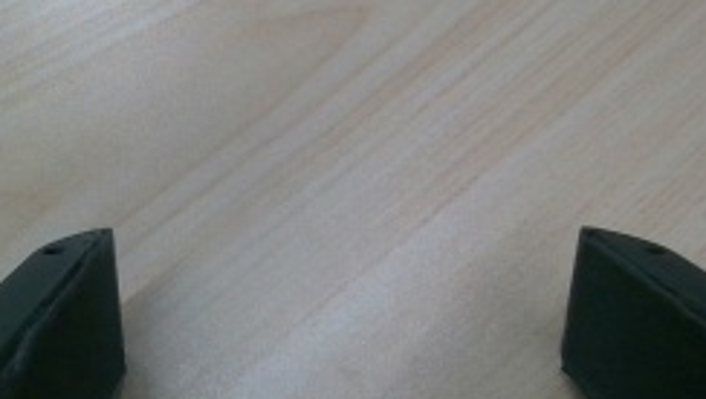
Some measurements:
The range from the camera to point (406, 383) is ten centimetres.
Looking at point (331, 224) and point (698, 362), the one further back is point (331, 224).
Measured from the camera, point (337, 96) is thirteen centimetres away.
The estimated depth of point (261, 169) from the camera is twelve centimetres.
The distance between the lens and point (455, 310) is eleven centimetres.
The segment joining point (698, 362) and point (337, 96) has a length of nine centimetres.
